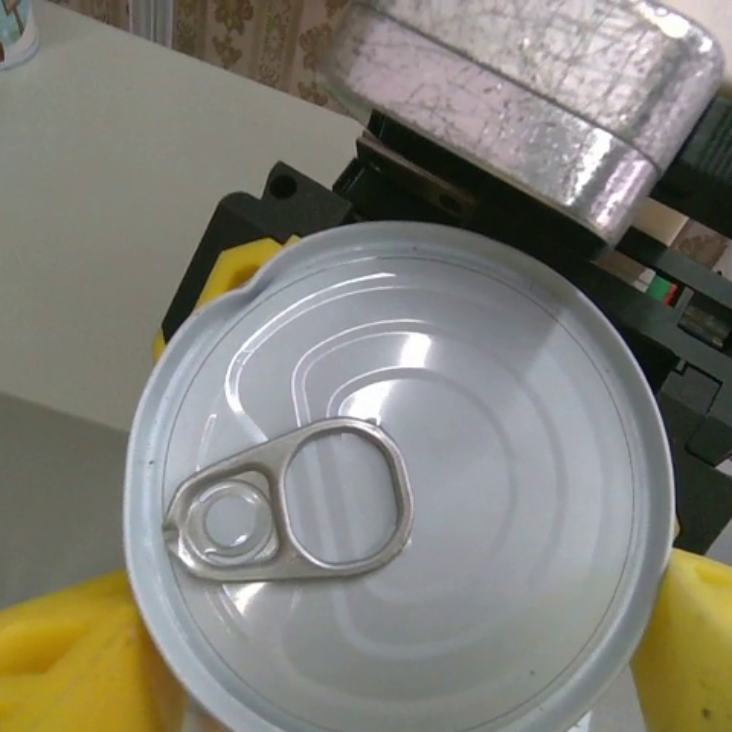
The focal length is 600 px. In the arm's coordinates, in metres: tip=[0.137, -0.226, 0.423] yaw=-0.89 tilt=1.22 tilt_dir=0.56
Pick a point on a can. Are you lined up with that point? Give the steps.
Can: pixel (400, 479)
Spot straight below the gripper: (411, 584)
Offset right in the picture ≈ -0.008 m
Offset up in the picture ≈ 0.006 m
Picture right, in the arm's axes = (cos(yaw), sin(yaw)) = (cos(-0.89), sin(-0.89)) = (0.629, -0.777)
Picture up, in the arm's axes = (-sin(yaw), cos(yaw)) = (0.777, 0.629)
Move = offset right × picture right + offset up × picture up = -0.008 × (0.629, -0.777) + 0.006 × (0.777, 0.629) = (0.000, 0.010) m
New position = tip + move = (0.137, -0.226) + (0.000, 0.010) = (0.137, -0.216) m
Distance to move = √(0.000² + 0.010²) = 0.010 m
Lined up (within 0.02 m)? 0.010 < 0.02, so yes
